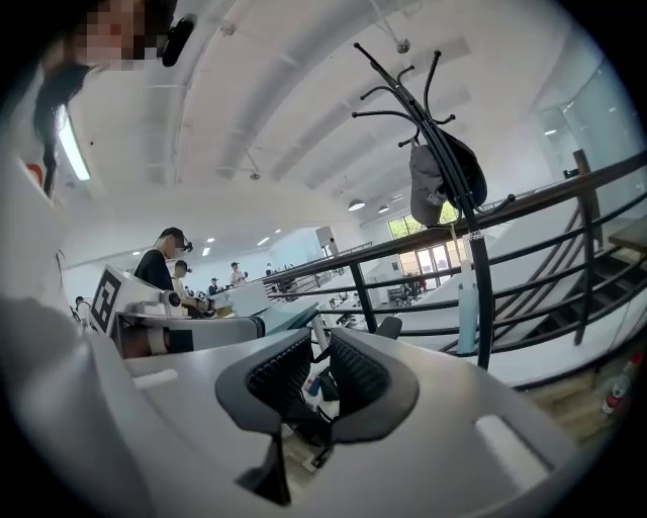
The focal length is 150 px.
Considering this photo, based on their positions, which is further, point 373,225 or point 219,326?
point 373,225

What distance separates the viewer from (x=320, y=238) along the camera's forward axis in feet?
19.43

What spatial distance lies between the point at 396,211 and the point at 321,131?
4.40m

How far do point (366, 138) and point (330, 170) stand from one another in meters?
1.41

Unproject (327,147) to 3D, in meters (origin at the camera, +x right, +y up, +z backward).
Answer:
(0.127, 2.653, -3.322)

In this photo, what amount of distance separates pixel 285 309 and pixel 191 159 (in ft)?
10.87

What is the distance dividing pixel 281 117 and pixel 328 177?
252.7cm

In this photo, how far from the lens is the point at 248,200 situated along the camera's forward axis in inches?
156.40

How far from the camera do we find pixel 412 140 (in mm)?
413

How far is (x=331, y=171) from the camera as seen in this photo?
431.4 centimetres

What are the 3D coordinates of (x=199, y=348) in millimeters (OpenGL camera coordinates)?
(-98, -76, -92)

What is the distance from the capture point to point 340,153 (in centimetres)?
364.0

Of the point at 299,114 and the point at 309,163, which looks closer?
the point at 299,114

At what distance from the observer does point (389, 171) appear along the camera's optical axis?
14.704 ft

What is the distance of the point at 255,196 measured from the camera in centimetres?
402.0

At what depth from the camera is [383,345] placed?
73mm

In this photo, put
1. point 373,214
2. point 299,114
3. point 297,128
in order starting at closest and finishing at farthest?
point 299,114
point 297,128
point 373,214

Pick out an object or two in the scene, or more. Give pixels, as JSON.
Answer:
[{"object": "rack", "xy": [475, 253]}]
